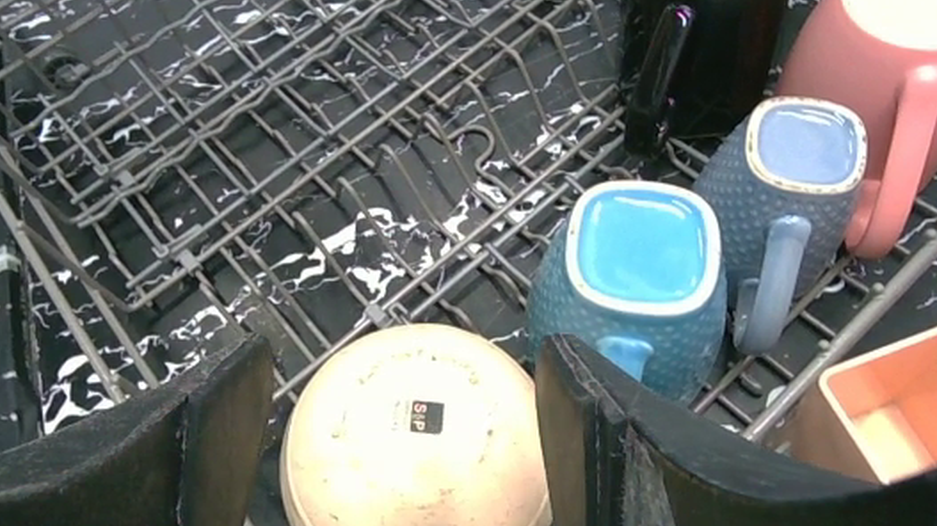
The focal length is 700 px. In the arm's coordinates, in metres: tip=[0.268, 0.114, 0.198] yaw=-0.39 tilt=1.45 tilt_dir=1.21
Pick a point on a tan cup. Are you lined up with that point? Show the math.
Tan cup: at (415, 487)
Going straight down, the gripper lands at: (457, 459)
Error right in the image ≈ -0.014 m
Error up in the image ≈ -0.008 m
Image right, in the arm's axes = (cos(yaw), sin(yaw)) = (cos(-0.39), sin(-0.39)) = (0.925, -0.380)
Image up, in the arm's axes = (-sin(yaw), cos(yaw)) = (0.380, 0.925)
Move = error right * image right + error up * image up = -0.014 * (0.925, -0.380) + (-0.008) * (0.380, 0.925) = (-0.016, -0.002) m
Target = tip + move = (0.268, 0.114) + (-0.016, -0.002) = (0.252, 0.112) m
Length of the move = sqrt((-0.016)^2 + (-0.002)^2) = 0.016 m
Lined up (within 0.02 m)? 0.016 < 0.02, so yes
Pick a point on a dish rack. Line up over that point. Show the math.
Dish rack: at (304, 111)
Going straight down, the gripper lands at: (457, 459)
Error right in the image ≈ -0.106 m
Error up in the image ≈ 0.259 m
Image right, in the arm's axes = (cos(yaw), sin(yaw)) = (cos(-0.39), sin(-0.39)) = (0.925, -0.380)
Image up, in the arm's axes = (-sin(yaw), cos(yaw)) = (0.380, 0.925)
Move = error right * image right + error up * image up = -0.106 * (0.925, -0.380) + 0.259 * (0.380, 0.925) = (0.000, 0.280) m
Target = tip + move = (0.268, 0.114) + (0.000, 0.280) = (0.268, 0.394) m
Length of the move = sqrt(0.000^2 + 0.280^2) = 0.280 m
Lined up to begin with (within 0.02 m)? 0.280 >= 0.02, so no
